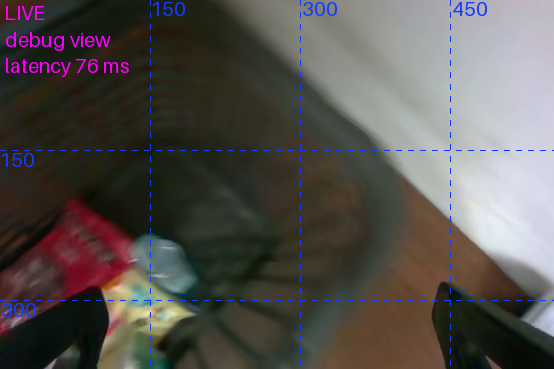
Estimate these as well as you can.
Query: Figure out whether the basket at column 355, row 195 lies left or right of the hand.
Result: Right
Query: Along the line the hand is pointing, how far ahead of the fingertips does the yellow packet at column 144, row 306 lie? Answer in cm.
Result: 20.6 centimetres
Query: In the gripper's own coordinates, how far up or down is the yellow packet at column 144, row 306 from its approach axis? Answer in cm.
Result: Down: 21.8 centimetres
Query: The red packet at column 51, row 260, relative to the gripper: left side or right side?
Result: Left
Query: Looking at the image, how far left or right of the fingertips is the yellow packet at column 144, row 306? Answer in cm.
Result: Left: 14.6 centimetres
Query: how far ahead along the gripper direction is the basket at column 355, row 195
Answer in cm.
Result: 38.4 centimetres
